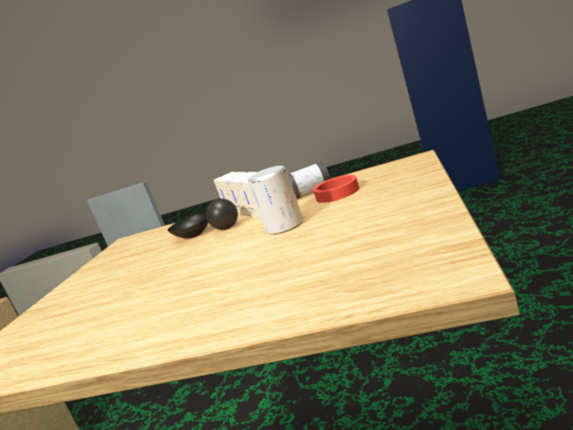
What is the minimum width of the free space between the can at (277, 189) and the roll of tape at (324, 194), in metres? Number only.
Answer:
0.08
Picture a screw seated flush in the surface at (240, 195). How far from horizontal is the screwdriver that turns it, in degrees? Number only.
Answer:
0
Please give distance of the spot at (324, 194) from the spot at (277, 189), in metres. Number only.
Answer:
0.14
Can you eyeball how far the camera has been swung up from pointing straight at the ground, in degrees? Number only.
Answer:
75
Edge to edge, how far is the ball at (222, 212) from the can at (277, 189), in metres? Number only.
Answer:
0.10
